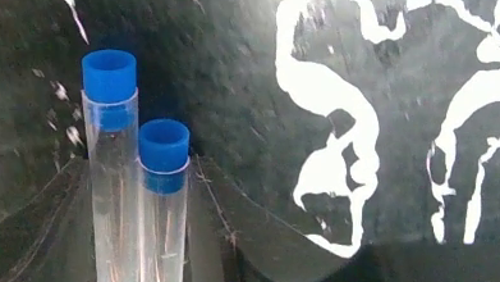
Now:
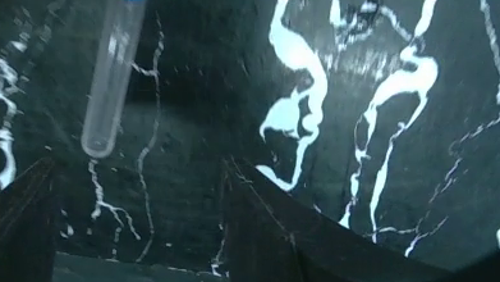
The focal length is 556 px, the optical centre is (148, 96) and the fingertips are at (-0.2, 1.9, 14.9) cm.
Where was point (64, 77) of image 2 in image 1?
[4, 202]
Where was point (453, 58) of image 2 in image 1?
out of view
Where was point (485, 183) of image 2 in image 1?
out of view
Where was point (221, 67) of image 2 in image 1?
[220, 136]
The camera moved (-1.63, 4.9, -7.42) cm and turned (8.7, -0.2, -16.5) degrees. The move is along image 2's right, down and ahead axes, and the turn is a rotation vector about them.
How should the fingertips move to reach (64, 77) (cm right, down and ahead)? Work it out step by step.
Match in image 1: (4, 202)
Lens distortion: small
With the camera's turn undone = (4, 202) rotated by (-8.7, 0.2, 16.5) degrees = (-36, 244)
Disparity in y = 244 - 77 = 167 px
Pixels from centre = 244 - 96 = 148 px
Depth = (focal length × move down - pixels from centre × move ahead) / disparity = (556 × 4.9 - 148 × (-7.42)) / 167 = (2724.4 - (-1098.16)) / 167 = 3822.56 / 167 = 22.9 cm
Right of the camera = (x - centre x) × depth / focal length = (64 - 148) × 22.9 / 556 = -3.5 cm
Down from the camera = (y - centre y) × depth / focal length = (77 - 96) × 22.9 / 556 = -0.8 cm
From the fingertips = (right, down, depth) - fingertips = (-3.5, -0.8, 22.9) - (-0.2, 1.9, 14.9) = (-3.3, -2.7, 8.0) cm
Is that point where the fingertips would close? no
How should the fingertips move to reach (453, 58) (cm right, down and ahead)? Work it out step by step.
Match in image 1: out of view, so can't triangulate
Depth ≈ 20.6 cm
Right of the camera = (x - centre x) × depth / focal length = (453 - 148) × 20.6 / 556 = 11.3 cm
Down from the camera = (y - centre y) × depth / focal length = (58 - 96) × 20.6 / 556 = -1.4 cm
From the fingertips = (right, down, depth) - fingertips = (11.3, -1.4, 20.6) - (-0.2, 1.9, 14.9) = (11.5, -3.3, 5.7) cm
Is that point where the fingertips would close? no
